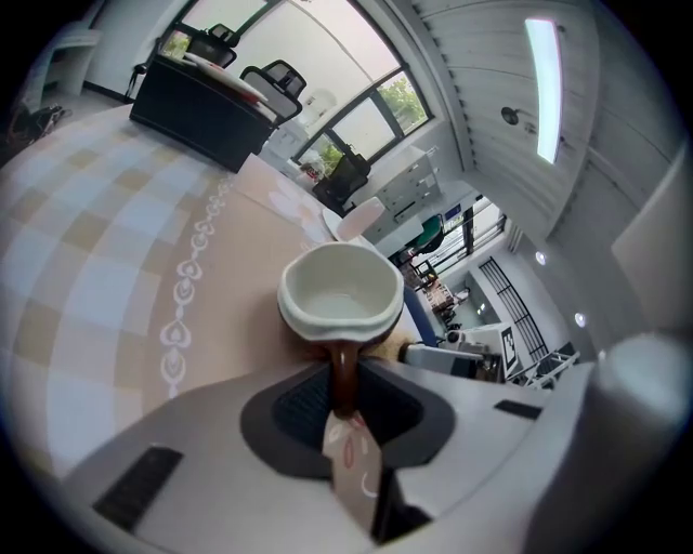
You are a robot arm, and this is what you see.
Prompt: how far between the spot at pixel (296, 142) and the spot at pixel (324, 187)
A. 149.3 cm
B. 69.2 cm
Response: B.

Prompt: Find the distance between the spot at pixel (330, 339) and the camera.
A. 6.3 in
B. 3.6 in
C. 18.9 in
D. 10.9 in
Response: B.

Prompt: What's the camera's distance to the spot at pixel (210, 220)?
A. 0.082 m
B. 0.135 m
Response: B.

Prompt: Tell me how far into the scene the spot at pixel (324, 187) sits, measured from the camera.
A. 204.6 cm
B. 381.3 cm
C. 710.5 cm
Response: A.

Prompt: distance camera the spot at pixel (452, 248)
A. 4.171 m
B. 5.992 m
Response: A.

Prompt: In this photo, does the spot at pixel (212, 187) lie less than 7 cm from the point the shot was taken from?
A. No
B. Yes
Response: A.

